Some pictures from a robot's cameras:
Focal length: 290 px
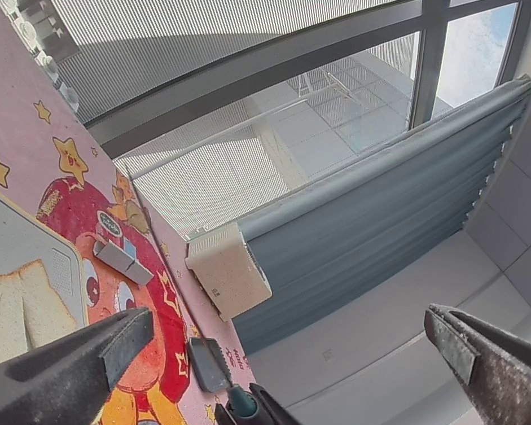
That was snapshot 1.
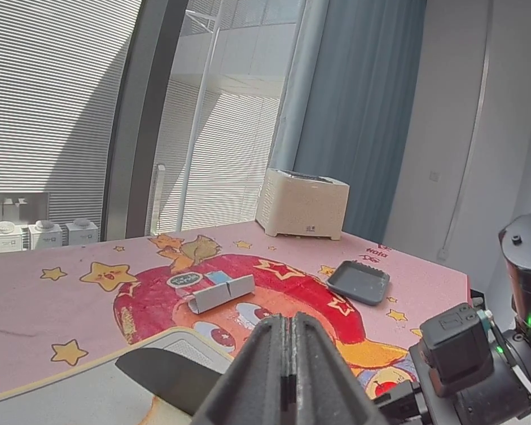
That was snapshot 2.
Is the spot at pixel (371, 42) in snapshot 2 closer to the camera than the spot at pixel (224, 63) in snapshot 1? no
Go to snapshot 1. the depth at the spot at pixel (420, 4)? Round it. about 0.9 m
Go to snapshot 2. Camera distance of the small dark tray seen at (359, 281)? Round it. about 0.6 m
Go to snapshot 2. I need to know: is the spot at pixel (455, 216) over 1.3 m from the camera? yes
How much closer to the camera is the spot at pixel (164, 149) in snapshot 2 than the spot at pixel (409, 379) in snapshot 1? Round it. 1.4 m
